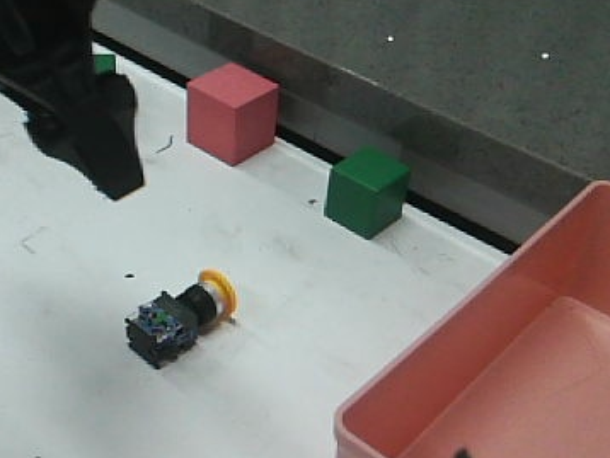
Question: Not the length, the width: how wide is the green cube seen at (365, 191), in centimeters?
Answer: Maybe 6.7 centimeters.

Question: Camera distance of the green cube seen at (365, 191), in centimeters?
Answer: Roughly 67.0 centimeters from the viewpoint.

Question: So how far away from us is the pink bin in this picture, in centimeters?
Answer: It's 58.9 centimeters away.

